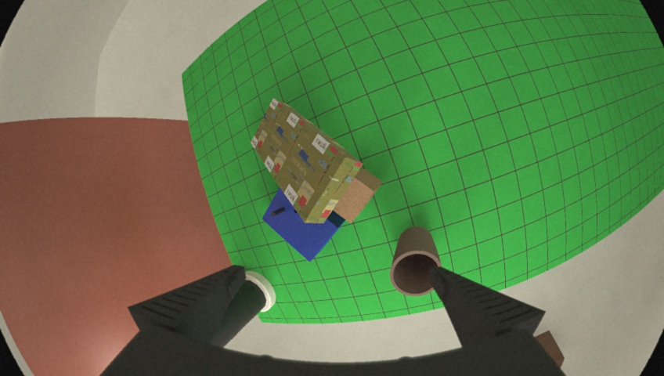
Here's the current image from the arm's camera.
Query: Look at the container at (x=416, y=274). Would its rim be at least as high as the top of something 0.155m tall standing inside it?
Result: no
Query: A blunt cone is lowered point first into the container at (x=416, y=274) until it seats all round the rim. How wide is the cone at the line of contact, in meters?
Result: approximately 0.050m
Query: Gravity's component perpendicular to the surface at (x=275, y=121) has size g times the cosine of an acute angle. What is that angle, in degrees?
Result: approximately 27 degrees
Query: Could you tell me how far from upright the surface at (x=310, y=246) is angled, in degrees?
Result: approximately 90 degrees
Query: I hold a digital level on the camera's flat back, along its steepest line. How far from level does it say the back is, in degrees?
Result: approximately 21 degrees
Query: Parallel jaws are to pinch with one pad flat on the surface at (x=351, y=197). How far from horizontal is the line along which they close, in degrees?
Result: approximately 90 degrees
